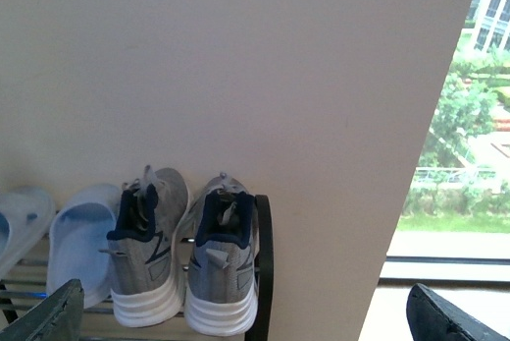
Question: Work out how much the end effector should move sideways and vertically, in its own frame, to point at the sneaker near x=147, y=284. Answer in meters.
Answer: You'd move 0.084 meters left and 0.228 meters down.

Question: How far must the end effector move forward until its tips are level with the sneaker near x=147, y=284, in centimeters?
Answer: Estimated 26.2 centimeters.

